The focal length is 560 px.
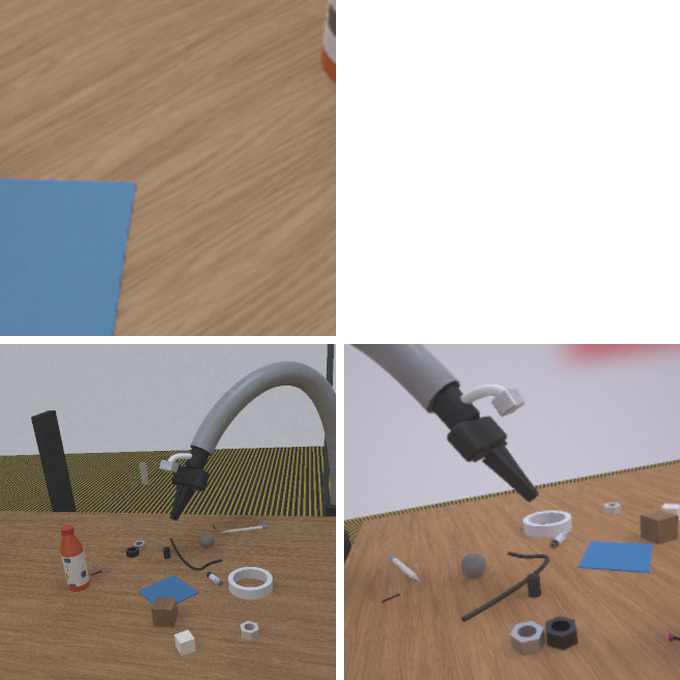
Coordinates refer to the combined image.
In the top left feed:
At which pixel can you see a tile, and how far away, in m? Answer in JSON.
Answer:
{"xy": [27, 276], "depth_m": 0.264}

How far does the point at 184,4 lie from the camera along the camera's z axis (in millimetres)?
369

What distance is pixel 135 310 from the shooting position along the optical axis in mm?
251

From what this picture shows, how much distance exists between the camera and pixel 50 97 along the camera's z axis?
0.332 meters

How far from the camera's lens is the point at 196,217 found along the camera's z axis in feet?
0.903

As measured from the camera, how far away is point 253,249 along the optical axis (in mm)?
262
